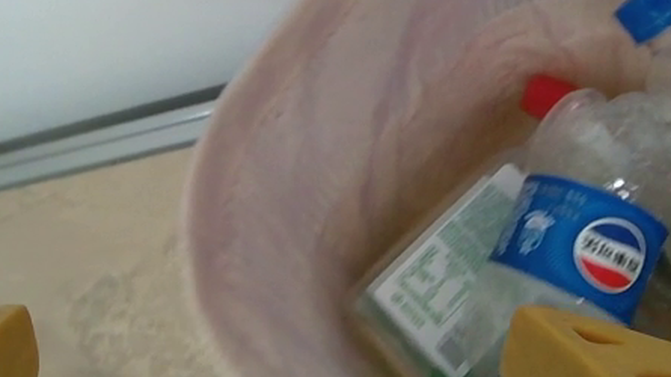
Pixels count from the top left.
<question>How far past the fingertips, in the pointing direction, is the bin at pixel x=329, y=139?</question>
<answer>6.1 inches</answer>
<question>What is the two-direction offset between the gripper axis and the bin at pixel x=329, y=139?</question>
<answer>right by 1.0 inches / down by 1.9 inches</answer>
